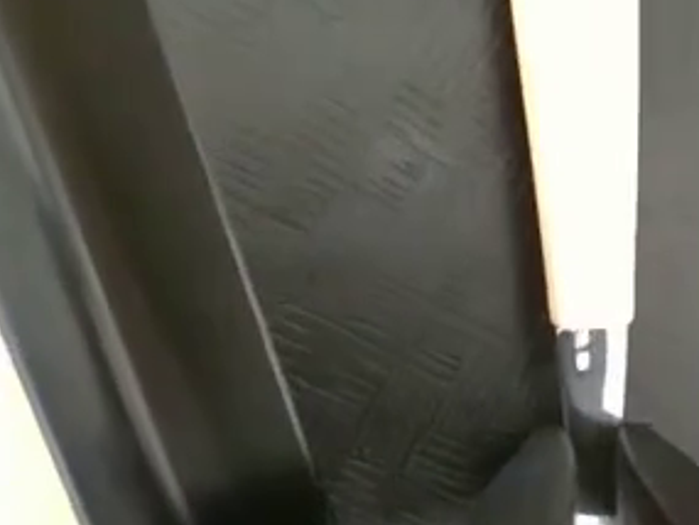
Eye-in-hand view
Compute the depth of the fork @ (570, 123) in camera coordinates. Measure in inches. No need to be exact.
about 4 inches
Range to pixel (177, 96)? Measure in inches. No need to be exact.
about 4 inches
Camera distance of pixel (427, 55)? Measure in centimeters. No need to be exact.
about 10 centimeters
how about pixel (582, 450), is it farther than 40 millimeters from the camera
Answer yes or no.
yes
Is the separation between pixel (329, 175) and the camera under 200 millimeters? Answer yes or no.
yes
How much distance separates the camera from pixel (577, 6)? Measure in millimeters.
about 98 millimeters
